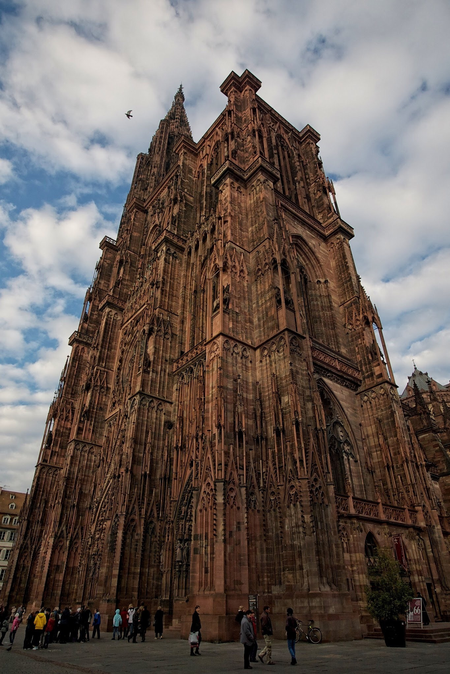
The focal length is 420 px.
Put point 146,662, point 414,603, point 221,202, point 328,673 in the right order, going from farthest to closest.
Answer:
point 221,202
point 414,603
point 146,662
point 328,673

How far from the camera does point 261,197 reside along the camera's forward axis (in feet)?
80.9

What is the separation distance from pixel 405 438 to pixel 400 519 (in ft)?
13.3

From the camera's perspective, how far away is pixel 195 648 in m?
11.3

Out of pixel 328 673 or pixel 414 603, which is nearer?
pixel 328 673

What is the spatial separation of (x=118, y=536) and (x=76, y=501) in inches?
410

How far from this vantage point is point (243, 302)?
21141mm

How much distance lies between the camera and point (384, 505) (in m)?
18.5

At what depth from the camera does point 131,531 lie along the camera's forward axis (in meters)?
19.1

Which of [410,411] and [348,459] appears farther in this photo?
[410,411]

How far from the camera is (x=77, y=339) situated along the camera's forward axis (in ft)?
128

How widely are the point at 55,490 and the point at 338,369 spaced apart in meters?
22.8

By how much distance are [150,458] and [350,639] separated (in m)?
11.5

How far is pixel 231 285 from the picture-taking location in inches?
827

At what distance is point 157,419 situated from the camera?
22766 mm

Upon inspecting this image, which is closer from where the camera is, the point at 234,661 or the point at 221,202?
the point at 234,661

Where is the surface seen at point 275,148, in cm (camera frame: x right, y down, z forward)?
(415, -1556, 3459)

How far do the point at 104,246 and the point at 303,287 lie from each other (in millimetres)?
27545

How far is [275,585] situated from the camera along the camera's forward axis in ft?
48.0

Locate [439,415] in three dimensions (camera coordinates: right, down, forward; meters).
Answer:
(23.76, 8.69, 46.47)

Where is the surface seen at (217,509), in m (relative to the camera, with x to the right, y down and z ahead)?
(-0.26, 6.12, 14.88)

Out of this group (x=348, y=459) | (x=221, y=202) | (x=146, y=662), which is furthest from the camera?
(x=221, y=202)

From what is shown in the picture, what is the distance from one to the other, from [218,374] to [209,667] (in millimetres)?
10585
